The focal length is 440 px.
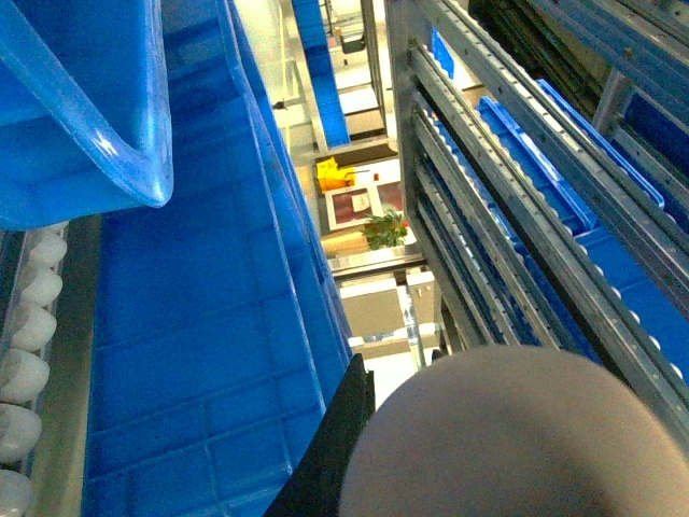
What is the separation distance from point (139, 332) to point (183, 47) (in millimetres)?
391

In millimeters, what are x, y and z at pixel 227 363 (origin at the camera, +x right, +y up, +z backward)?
(-90, -67, -311)

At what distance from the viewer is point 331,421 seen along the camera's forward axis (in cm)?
8.9

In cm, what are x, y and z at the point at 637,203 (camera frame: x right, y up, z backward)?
(29.4, 6.9, -44.8)

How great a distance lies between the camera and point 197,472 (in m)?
0.275

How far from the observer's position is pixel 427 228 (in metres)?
1.321

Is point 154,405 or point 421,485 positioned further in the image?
point 154,405

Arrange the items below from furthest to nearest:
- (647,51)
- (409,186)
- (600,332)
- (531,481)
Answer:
(409,186) > (600,332) > (647,51) > (531,481)

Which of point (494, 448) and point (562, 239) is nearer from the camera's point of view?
point (494, 448)

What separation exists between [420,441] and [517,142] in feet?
3.350

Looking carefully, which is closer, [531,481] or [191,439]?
[531,481]

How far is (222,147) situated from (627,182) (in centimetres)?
43.5

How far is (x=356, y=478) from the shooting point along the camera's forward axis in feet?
0.245

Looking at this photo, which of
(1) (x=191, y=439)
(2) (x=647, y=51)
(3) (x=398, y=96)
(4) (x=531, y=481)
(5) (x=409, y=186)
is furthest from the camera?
(5) (x=409, y=186)

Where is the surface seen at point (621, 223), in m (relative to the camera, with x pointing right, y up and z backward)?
(0.275, 0.047, -0.445)

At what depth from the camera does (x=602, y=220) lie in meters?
0.472

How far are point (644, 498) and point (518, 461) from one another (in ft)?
0.056

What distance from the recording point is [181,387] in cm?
30.6

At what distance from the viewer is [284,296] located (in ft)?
1.097

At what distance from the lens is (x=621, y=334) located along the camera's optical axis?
509 mm

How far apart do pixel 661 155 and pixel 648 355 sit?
0.746m

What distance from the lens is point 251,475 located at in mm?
269
